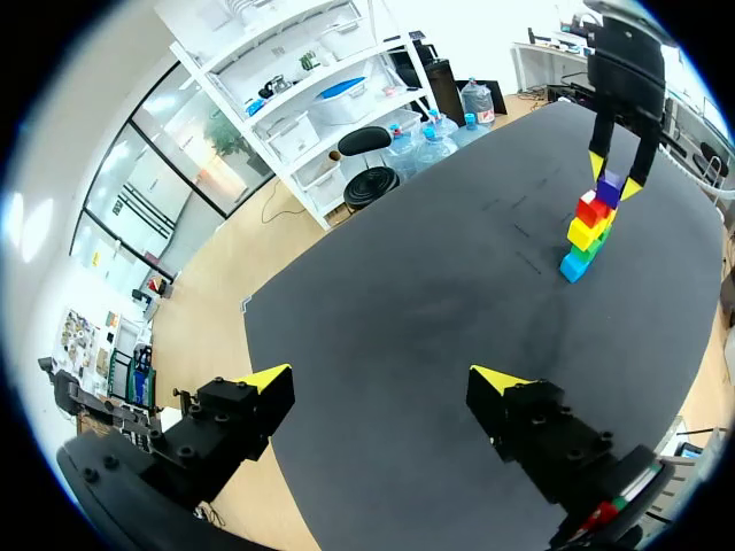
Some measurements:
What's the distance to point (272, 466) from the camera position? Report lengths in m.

1.029 m

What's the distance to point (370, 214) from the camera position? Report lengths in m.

0.479 m

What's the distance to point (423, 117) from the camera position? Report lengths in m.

1.605 m

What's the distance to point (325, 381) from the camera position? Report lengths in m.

0.339 m

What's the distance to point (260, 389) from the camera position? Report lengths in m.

0.077 m

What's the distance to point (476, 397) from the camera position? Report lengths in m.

0.089 m

